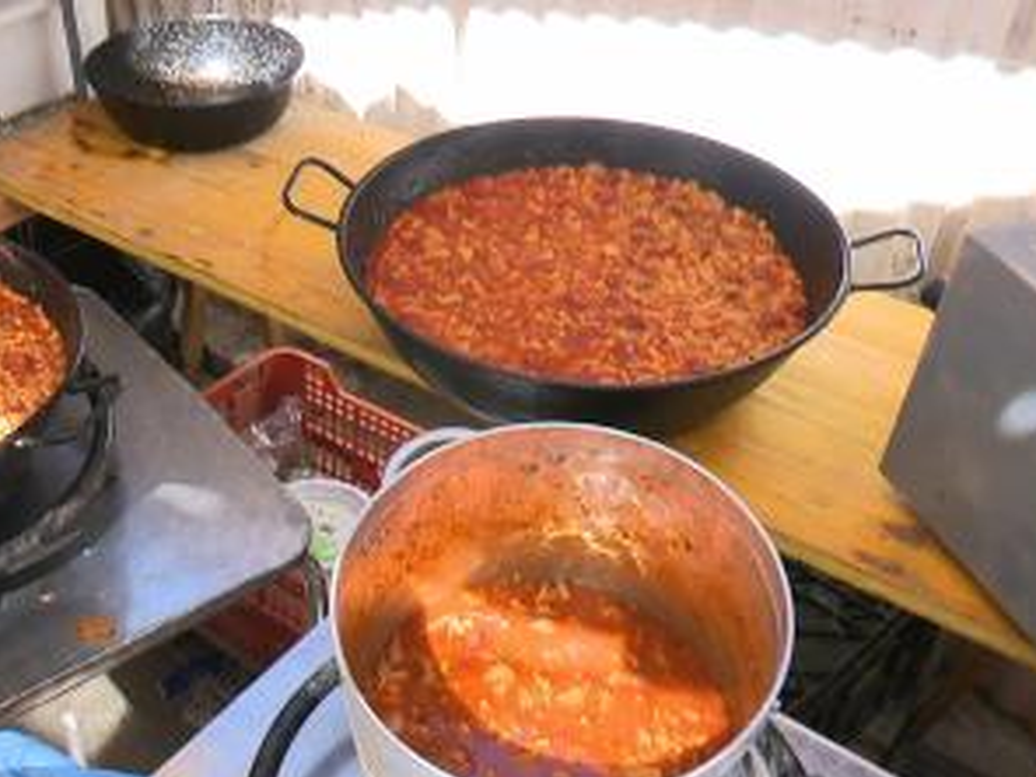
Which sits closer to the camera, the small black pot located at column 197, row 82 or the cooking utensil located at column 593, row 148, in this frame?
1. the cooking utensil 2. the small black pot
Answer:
1
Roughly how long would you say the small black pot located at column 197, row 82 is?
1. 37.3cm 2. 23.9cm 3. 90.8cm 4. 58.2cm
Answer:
2
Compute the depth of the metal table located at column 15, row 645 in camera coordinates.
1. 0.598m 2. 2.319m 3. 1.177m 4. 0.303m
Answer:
3
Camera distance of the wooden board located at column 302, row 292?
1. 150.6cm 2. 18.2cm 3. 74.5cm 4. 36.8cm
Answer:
1
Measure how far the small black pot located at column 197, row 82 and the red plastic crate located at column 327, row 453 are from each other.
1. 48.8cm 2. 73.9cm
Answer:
1
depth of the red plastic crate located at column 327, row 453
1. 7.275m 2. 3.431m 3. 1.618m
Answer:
3
